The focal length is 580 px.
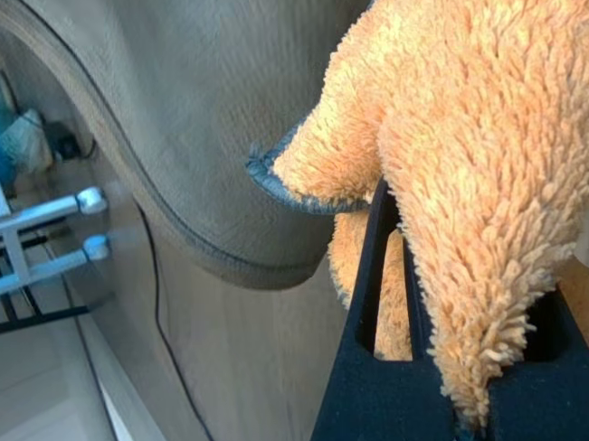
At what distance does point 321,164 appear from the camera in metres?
0.12

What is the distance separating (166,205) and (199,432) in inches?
34.49

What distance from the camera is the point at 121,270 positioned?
1200 millimetres

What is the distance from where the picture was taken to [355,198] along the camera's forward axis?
0.400 ft

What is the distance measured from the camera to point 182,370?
1.07 meters

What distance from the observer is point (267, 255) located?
1.092 feet

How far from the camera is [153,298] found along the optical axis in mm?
1037

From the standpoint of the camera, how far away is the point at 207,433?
1069 mm

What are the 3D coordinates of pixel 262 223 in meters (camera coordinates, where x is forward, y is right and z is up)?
(0.315, -0.015, -0.002)

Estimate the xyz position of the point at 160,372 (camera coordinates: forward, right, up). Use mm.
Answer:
(1220, -257, -302)

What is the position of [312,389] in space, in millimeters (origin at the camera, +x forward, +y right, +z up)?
(600, 21, -173)

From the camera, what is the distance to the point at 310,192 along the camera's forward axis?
12.3 cm

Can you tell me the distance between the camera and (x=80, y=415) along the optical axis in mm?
2122
